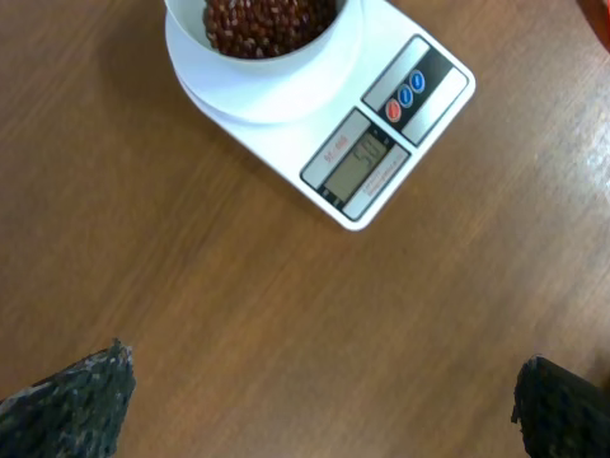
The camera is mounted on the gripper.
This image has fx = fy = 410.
> At what distance from the camera does the spot at pixel (x=40, y=159) appear? Tell me briefly.
The spot at pixel (x=40, y=159) sits about 346 millimetres away.
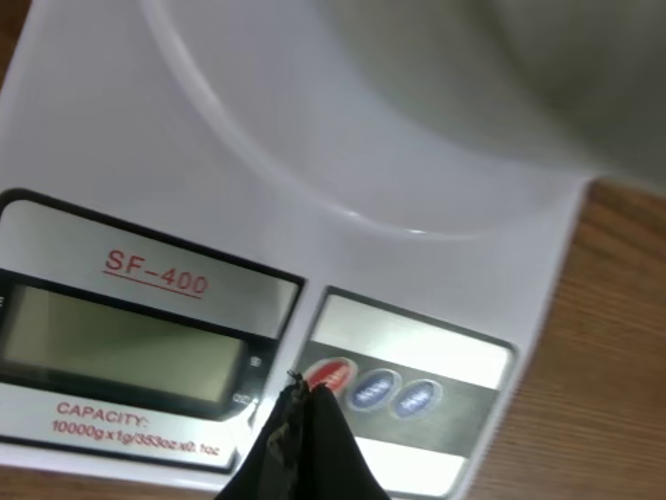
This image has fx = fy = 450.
> At what distance from the camera does the spot at pixel (x=139, y=392) appear? Tell me briefly.
The spot at pixel (x=139, y=392) sits about 106 millimetres away.
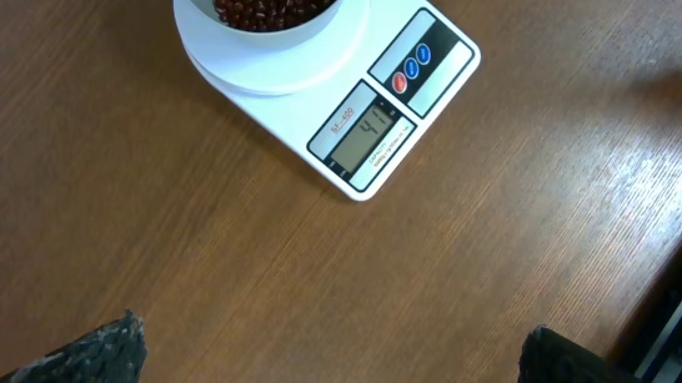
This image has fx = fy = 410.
> At what distance from the camera does the spot at pixel (x=44, y=227) appear? Tell me briefly.
The spot at pixel (x=44, y=227) sits about 320 millimetres away.
